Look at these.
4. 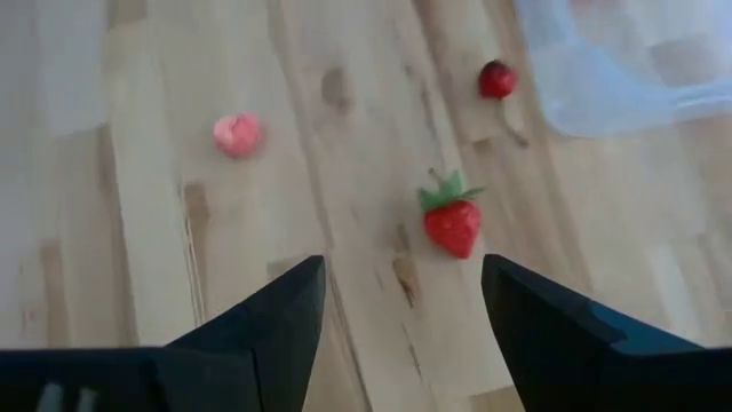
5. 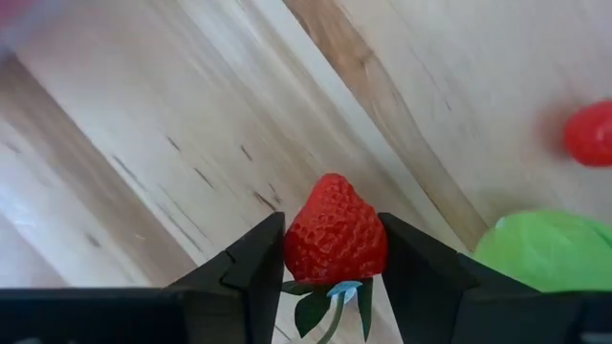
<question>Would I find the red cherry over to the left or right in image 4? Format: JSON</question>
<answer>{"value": "right"}</answer>
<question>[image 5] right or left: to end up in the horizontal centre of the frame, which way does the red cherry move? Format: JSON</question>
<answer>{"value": "left"}</answer>
